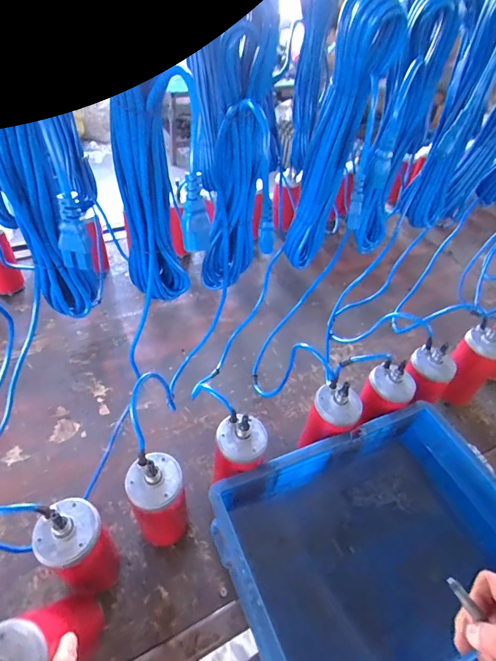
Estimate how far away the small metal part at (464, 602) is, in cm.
37.9
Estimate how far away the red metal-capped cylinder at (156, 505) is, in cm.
55.6
